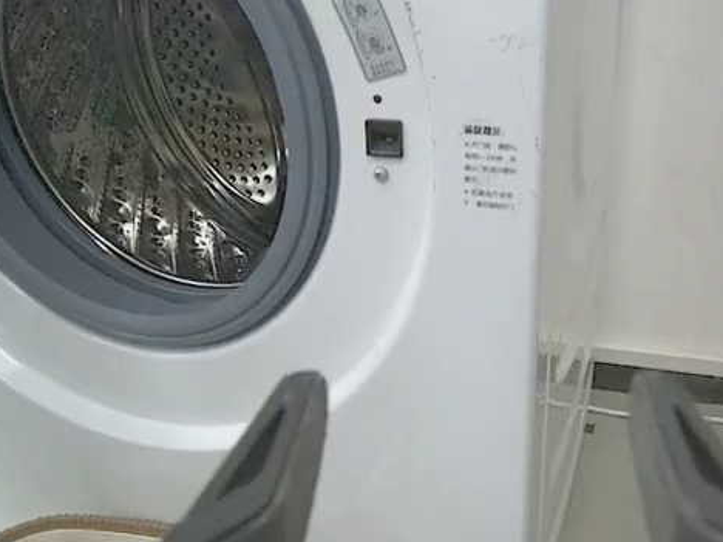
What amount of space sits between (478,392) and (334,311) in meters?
0.112

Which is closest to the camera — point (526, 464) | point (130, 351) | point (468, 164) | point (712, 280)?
point (468, 164)

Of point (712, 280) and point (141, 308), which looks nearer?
point (141, 308)

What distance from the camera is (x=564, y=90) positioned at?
0.433m

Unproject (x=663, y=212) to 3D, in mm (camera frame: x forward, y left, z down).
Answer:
(906, -368, -74)

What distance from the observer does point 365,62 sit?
0.443 m

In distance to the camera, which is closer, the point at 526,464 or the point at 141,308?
the point at 526,464

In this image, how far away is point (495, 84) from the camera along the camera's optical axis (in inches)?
15.64

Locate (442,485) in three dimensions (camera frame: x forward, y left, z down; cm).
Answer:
(51.7, -5.5, 15.0)

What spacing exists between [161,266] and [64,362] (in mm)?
109

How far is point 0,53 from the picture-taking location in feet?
2.108

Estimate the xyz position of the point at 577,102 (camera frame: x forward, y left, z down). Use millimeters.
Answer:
(484, -137, -107)

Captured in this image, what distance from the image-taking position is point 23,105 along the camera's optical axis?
670 millimetres

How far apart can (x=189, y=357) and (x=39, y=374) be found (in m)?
0.155

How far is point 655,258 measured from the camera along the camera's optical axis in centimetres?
93.0

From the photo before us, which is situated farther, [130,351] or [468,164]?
[130,351]

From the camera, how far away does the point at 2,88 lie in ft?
2.127

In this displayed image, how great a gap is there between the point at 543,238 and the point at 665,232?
56.3 cm

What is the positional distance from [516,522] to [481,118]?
0.907ft

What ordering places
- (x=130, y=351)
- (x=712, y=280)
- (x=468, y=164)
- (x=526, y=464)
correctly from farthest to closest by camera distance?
(x=712, y=280) → (x=130, y=351) → (x=526, y=464) → (x=468, y=164)

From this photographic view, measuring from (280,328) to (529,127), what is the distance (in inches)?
9.17

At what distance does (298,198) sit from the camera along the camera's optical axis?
48.6 centimetres

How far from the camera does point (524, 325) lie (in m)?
0.443
